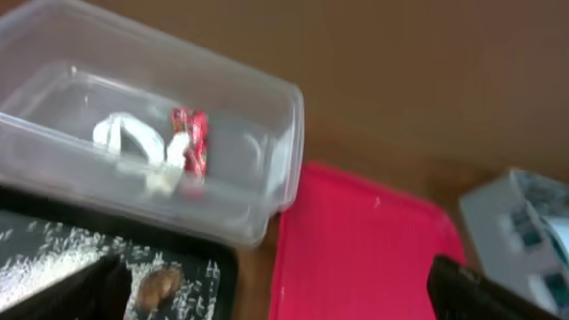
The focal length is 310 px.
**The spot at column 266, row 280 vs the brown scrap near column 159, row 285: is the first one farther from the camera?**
yes

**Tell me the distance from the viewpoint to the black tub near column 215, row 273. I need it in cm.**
Approximately 33.0cm.

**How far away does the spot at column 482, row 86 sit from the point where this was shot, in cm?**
50.3cm from the camera.

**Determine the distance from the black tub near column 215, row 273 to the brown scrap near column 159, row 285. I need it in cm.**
approx 6.2cm

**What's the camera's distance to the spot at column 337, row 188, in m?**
The spot at column 337, row 188 sits about 0.472m away.

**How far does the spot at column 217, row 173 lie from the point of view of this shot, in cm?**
Estimated at 40.7cm.

